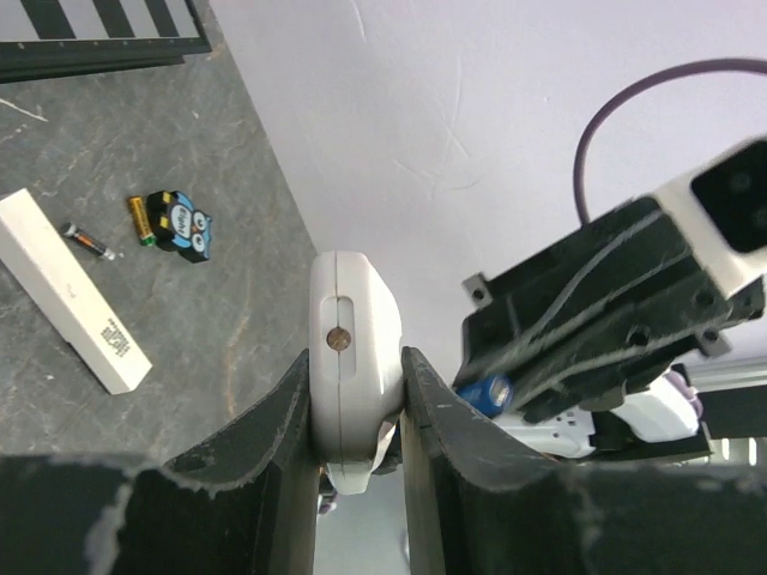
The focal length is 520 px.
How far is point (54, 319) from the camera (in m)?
0.344
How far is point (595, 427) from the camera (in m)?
0.556
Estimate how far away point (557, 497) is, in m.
0.038
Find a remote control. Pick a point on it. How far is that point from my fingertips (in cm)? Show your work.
Where the fingertips would meet: at (361, 353), depth ≈ 14.9 cm
Remote control: at (355, 347), depth ≈ 11.2 cm
Ahead = object depth - fingertip depth = 11.2 - 14.9 = -3.7 cm
Right of the fingertips ≈ -0.1 cm
Down from the fingertips ≈ -0.6 cm
Distance = sqrt(ahead^2 + right^2 + down^2) = sqrt((-3.7)^2 + (-0.1)^2 + (-0.6)^2) = 3.7 cm
